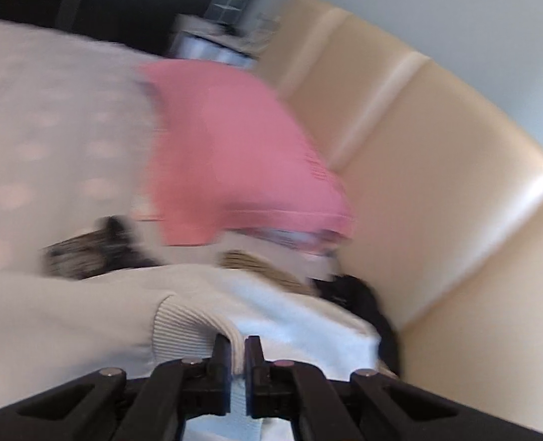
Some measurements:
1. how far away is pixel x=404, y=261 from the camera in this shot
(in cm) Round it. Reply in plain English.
From where the picture was taken, pixel x=404, y=261 is about 76 centimeters away.
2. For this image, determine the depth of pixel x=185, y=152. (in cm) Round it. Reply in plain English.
Measured from the camera, pixel x=185, y=152 is 84 centimeters away.
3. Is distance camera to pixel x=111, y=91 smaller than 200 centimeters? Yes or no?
Yes
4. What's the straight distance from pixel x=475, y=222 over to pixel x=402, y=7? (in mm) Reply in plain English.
The real-world distance between pixel x=475, y=222 and pixel x=402, y=7 is approximately 833 millimeters.
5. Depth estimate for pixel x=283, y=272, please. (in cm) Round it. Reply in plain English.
Pixel x=283, y=272 lies at roughly 76 centimeters from the camera.
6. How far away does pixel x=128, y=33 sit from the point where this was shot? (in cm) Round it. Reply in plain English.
Pixel x=128, y=33 sits 215 centimeters from the camera.
